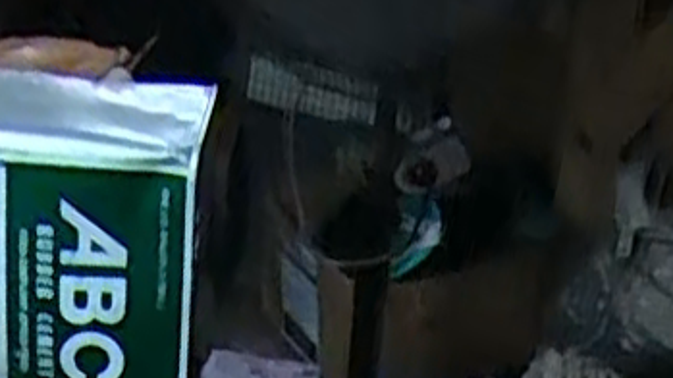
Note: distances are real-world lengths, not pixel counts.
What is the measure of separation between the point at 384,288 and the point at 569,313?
0.324 metres

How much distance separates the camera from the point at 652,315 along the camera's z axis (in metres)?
1.876

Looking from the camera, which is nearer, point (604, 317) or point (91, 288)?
point (91, 288)

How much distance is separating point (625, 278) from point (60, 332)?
57.38 inches

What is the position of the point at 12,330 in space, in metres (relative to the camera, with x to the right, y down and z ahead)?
(-0.148, 0.065, 0.549)

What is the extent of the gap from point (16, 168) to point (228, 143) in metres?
1.746

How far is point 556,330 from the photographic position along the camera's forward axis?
1888mm

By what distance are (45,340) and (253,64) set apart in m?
1.546

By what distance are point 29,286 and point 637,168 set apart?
1.628 meters

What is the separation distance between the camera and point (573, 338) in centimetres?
189.7

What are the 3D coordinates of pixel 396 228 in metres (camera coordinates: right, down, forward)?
(0.089, 0.059, 1.827)

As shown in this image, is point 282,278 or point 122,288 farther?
point 282,278

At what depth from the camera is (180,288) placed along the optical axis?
0.546m

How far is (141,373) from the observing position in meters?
0.557

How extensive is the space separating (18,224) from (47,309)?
0.139 ft

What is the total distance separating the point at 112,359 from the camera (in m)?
0.553

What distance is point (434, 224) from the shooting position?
70.99 inches

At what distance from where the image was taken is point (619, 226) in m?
1.794

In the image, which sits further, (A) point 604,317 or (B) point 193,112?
(A) point 604,317

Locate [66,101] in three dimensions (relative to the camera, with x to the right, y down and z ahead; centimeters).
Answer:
(-13.0, -4.2, 57.8)

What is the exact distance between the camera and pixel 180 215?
53.0cm
